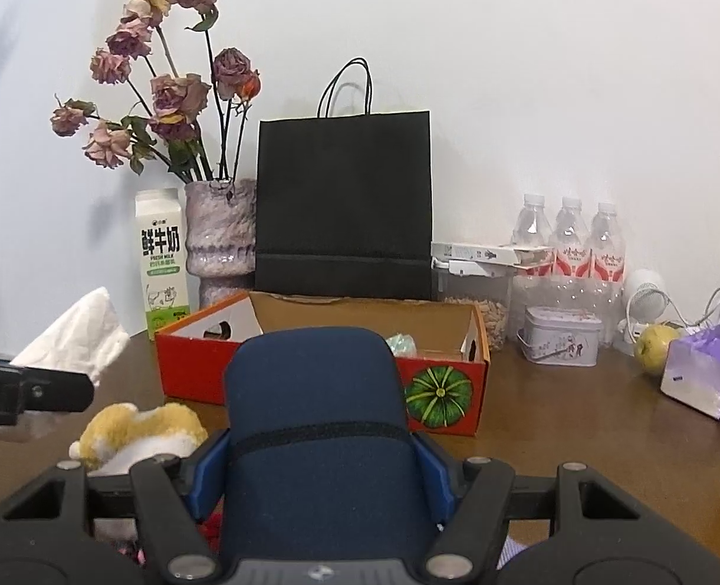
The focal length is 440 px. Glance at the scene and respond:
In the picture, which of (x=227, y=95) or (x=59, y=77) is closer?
(x=227, y=95)

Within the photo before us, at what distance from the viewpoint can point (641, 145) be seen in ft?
1.903

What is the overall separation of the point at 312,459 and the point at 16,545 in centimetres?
7.7

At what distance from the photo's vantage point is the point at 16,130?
2.666 feet

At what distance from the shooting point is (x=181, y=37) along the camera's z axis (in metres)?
0.696

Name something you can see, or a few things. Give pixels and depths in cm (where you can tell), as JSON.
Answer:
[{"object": "box", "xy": [445, 387], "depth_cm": 35.7}, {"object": "purple bag", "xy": [707, 369]}, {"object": "tin", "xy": [560, 334], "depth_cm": 53.4}, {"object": "dark blue soft case", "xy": [321, 428], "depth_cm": 11.6}, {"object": "pear", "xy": [660, 339], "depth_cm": 46.8}]

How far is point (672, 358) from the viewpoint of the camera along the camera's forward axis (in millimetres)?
421

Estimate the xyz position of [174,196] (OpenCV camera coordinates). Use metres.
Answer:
(-0.287, -0.156, 0.634)

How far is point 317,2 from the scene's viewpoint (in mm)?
641

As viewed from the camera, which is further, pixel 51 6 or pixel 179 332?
pixel 51 6

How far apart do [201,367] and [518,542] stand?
0.323 metres

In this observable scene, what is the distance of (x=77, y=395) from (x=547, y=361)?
1.779 ft

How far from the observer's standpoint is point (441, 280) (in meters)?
0.592

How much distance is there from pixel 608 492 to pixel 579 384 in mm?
463

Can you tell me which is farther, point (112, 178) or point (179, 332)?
point (112, 178)

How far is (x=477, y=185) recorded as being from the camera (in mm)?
655

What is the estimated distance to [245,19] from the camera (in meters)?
0.670

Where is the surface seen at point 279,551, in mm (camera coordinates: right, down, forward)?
(-18, 61, 90)
